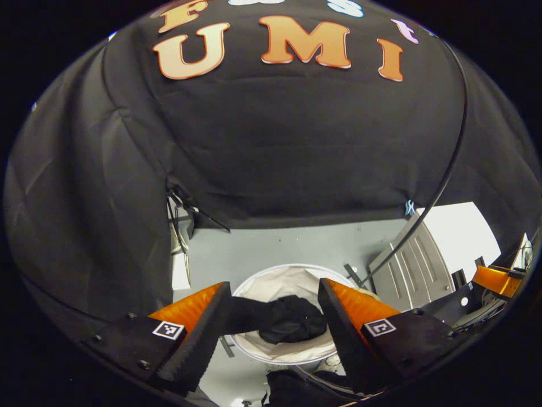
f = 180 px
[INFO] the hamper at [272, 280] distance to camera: 594mm
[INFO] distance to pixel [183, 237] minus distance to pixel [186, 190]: 205mm
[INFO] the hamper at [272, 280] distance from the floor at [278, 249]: 562mm
